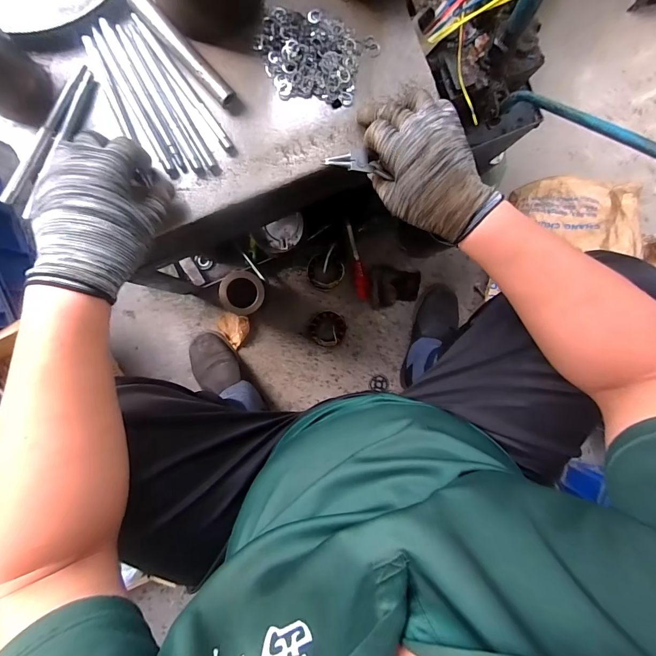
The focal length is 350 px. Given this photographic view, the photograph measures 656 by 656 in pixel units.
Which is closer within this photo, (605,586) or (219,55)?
(605,586)

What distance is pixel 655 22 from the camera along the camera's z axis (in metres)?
0.92

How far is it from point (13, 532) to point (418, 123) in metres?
0.49

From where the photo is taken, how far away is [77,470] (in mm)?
295

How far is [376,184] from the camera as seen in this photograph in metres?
0.39

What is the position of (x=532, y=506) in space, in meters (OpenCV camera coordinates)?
(0.155, 0.135, 0.264)

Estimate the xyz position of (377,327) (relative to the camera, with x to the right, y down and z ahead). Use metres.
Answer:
(0.121, -0.001, 0.853)

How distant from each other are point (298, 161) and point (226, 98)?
96 millimetres

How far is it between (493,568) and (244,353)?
67.8cm

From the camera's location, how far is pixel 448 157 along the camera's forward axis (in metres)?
0.34

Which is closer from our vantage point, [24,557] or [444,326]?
[24,557]

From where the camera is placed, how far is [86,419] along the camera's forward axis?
0.993ft

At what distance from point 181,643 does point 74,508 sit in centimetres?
14.4

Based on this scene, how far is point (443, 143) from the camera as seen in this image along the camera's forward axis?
1.108 ft

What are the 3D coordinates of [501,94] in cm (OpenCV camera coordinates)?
(25.9, -34.8, 52.0)

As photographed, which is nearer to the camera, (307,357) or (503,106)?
(503,106)

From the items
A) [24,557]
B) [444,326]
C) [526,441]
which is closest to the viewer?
[24,557]

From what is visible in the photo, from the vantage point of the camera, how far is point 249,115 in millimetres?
390

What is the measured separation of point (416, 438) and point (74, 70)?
1.700 feet

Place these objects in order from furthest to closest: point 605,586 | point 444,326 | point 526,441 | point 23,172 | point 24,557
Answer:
1. point 444,326
2. point 526,441
3. point 23,172
4. point 24,557
5. point 605,586

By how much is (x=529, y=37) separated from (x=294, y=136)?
0.40 metres

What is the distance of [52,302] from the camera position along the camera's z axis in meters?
0.28

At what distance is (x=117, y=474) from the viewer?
329mm
